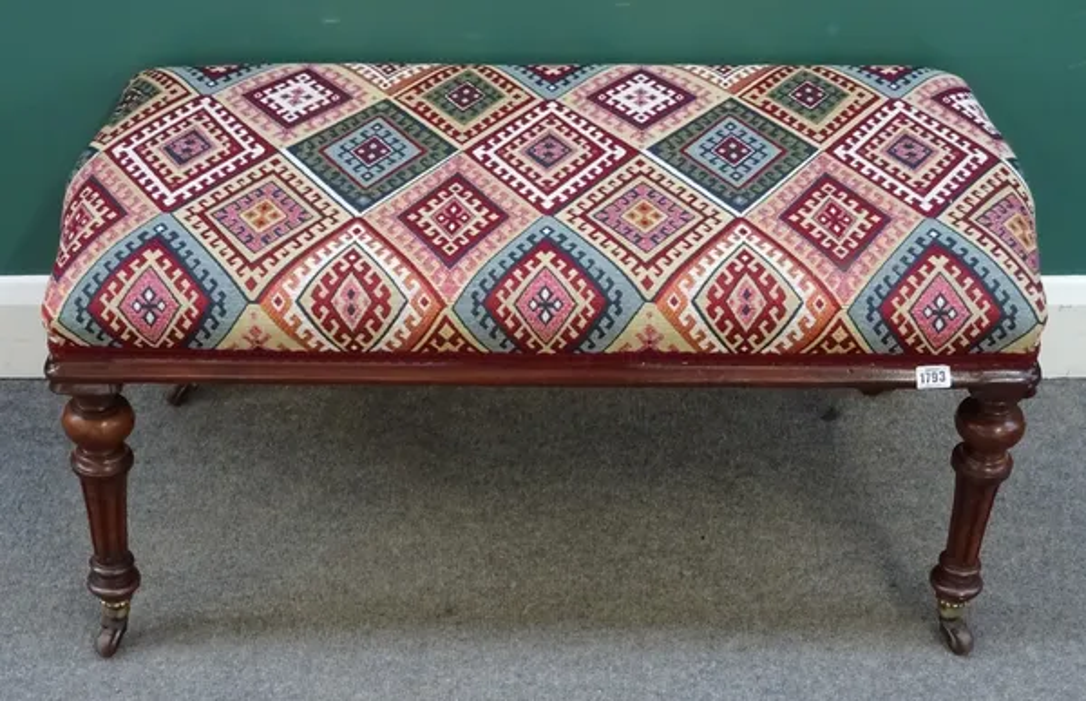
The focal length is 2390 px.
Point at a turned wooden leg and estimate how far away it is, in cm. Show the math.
Location: (105, 502)
Edge pixels: (95, 386), (116, 647)
Apparent size = √((116 - 95)² + (647 - 386)²) = 262 px
True size ≈ 28.4 cm
Depth = focal length · true size / apparent size = 2390 · 28.4 / 262 = 259.1 cm
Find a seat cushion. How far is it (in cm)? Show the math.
Location: (551, 216)
Edge pixels: (66, 216), (1028, 216)
Apparent size = 1028 - 66 = 962 px
True size ≈ 103.1 cm
Depth = focal length · true size / apparent size = 2390 · 103.1 / 962 = 256.1 cm
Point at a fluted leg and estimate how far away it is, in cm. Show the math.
Location: (974, 500)
Edge pixels: (951, 649), (998, 388)
Apparent size = √((998 - 951)² + (649 - 388)²) = 265 px
True size ≈ 29.0 cm
Depth = focal length · true size / apparent size = 2390 · 29.0 / 265 = 261.5 cm
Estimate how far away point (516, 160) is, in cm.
264.6
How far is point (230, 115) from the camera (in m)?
2.71
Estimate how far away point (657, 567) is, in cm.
284.1
